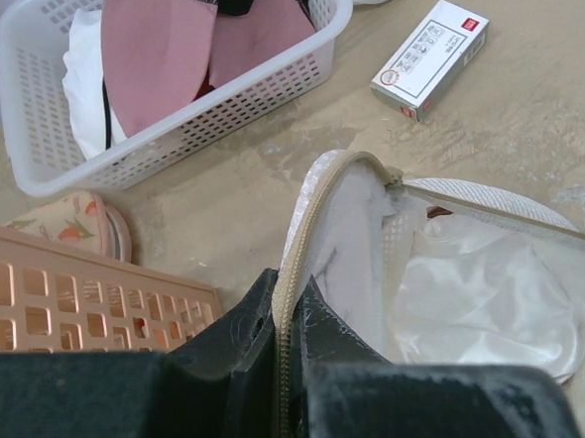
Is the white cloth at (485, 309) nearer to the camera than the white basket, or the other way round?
Looking at the white basket and the white cloth at (485, 309), the camera sits closer to the white cloth.
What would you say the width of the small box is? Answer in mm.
To fit around the small box, the fingers should spread 59 millimeters.
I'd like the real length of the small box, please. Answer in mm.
Taking its longest dimension, the small box measures about 116 millimeters.
